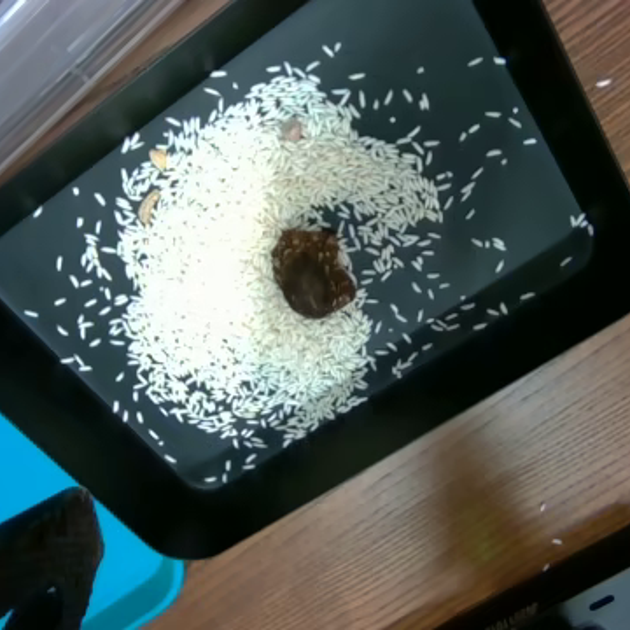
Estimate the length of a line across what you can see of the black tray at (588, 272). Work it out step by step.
True span ≈ 27.4 cm
Edges: (1, 410), (573, 74)
Apparent span = √((573 - 1)² + (410 - 74)²) = 663 px
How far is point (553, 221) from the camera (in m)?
0.270
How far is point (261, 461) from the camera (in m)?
0.310
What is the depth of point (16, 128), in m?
0.235
